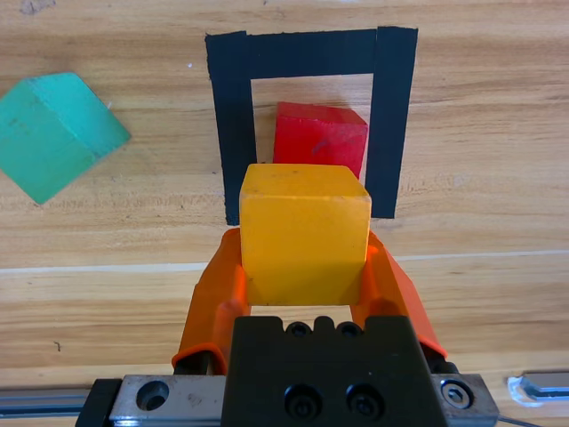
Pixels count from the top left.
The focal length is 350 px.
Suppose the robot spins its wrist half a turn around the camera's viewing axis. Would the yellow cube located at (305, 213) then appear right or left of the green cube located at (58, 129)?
left
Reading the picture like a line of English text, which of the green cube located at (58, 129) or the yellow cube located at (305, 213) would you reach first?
the green cube
